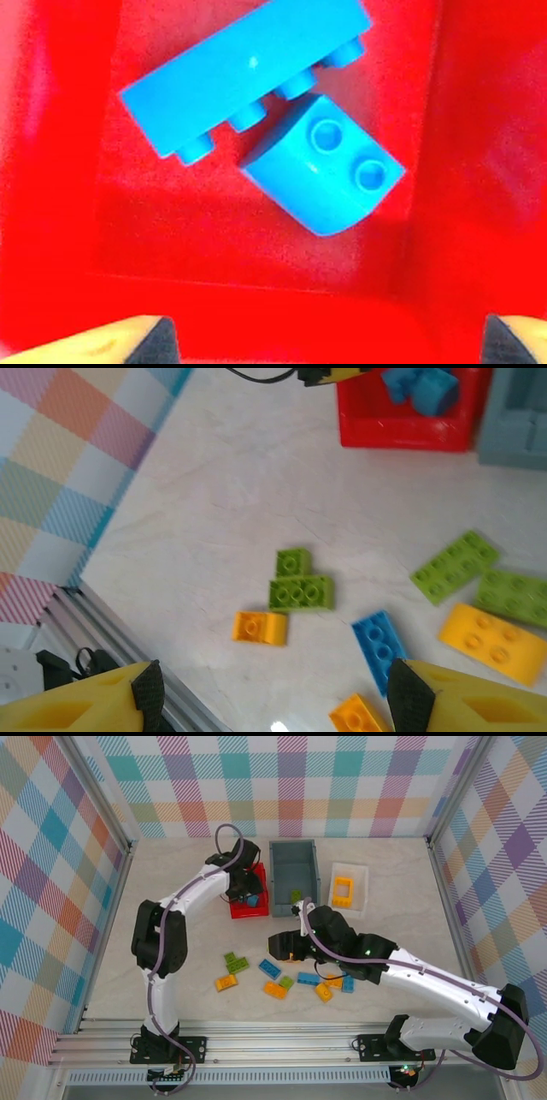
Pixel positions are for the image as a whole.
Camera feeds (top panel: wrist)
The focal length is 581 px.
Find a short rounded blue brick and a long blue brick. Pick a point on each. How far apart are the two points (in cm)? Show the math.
Short rounded blue brick: pixel (323, 164), depth ≈ 15.3 cm
Long blue brick: pixel (246, 61), depth ≈ 14.3 cm
Offset in the image plane ≈ 3.2 cm
Depth offset = 15.3 - 14.3 = 1.0 cm
Straight-line distance = sqrt(offset in the image plane^2 + depth offset^2) = sqrt(3.2^2 + 1.0^2) = 3.4 cm
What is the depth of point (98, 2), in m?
0.137
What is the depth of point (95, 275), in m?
0.171
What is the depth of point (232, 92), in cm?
14.3
